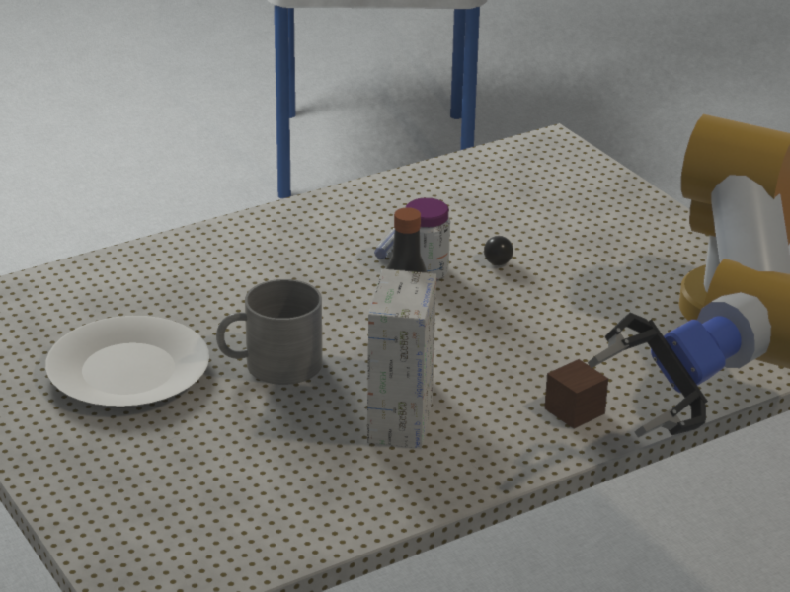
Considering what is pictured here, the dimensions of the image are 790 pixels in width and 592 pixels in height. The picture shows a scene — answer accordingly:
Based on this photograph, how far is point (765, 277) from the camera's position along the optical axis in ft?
6.715

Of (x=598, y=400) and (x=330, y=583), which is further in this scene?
(x=598, y=400)

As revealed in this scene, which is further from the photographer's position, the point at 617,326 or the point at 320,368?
the point at 320,368

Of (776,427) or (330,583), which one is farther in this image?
(776,427)

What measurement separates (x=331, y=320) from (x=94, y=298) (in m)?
0.308

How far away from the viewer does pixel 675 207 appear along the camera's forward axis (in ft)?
8.416

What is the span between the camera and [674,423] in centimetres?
192.8

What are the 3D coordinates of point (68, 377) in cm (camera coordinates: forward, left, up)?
(216.4, 38.8, -9.7)

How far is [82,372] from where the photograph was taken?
2.186m

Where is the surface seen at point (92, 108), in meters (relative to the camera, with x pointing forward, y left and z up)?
(4.167, 0.692, 0.430)

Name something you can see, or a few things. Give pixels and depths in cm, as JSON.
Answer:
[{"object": "mug", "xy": [279, 332], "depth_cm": 213.8}, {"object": "block", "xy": [576, 394], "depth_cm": 208.5}]

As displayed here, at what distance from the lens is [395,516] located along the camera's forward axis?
6.460ft

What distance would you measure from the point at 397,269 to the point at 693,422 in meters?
0.385

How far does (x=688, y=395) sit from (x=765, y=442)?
120.3 cm

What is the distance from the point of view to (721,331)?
6.566 ft

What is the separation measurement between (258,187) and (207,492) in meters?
1.911

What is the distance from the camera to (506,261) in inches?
94.79

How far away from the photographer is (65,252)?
361.6 centimetres
